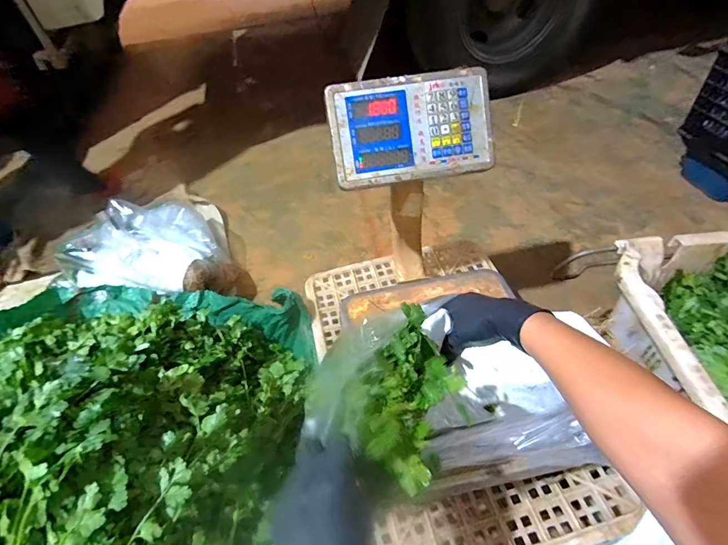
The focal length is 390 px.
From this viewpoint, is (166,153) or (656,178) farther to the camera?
(166,153)

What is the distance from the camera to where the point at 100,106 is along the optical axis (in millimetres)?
1866

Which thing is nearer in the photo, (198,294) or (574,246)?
(198,294)

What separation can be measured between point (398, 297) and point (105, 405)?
1.457ft

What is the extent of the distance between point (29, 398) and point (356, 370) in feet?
1.133

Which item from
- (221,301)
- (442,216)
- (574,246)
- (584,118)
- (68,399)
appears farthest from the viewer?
(584,118)

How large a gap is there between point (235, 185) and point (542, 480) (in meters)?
1.451

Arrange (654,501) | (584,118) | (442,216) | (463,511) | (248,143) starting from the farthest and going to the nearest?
(248,143) → (584,118) → (442,216) → (463,511) → (654,501)

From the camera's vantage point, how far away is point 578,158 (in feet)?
4.616

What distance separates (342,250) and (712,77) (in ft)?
3.497

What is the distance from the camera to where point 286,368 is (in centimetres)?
75.9

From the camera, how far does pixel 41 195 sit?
1357mm

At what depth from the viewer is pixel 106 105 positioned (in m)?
1.890

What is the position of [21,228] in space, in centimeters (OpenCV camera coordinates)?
(-116.2, -14.8, 132.2)

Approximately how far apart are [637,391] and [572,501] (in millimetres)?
342

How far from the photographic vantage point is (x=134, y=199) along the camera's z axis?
1503 millimetres

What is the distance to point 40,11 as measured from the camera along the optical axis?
3.312 feet

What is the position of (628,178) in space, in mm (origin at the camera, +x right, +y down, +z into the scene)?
(873, -311, 1285)

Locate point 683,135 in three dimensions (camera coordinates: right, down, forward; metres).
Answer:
(0.940, -0.403, 1.146)

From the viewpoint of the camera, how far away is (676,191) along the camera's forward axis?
3.966ft

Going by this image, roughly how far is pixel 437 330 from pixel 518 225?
90.7 centimetres

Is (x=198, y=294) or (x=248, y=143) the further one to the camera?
(x=248, y=143)

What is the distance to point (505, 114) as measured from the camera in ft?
5.176
